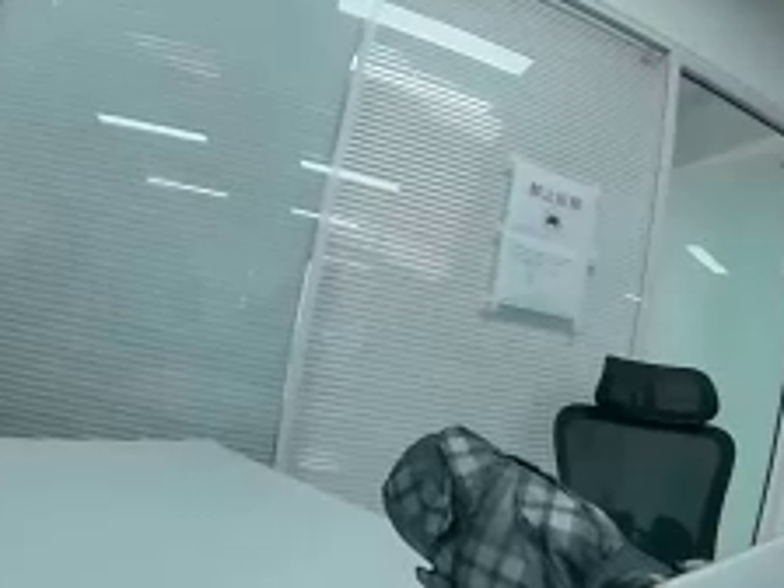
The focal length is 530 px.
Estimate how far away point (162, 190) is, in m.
1.220
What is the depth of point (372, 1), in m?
1.375
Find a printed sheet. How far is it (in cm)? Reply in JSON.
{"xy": [537, 232], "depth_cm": 157.8}
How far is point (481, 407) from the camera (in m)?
1.547
